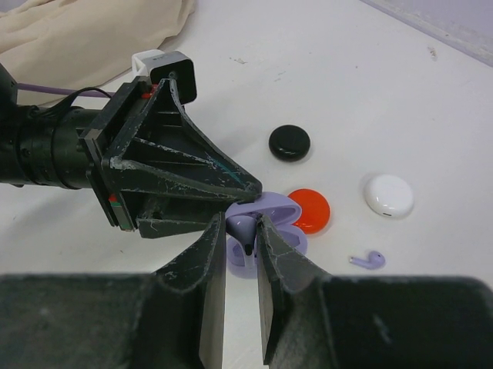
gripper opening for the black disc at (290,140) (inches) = 2
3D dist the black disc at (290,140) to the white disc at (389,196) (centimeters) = 12
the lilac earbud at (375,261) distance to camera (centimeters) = 29
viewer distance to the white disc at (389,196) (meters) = 0.31
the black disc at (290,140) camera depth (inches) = 14
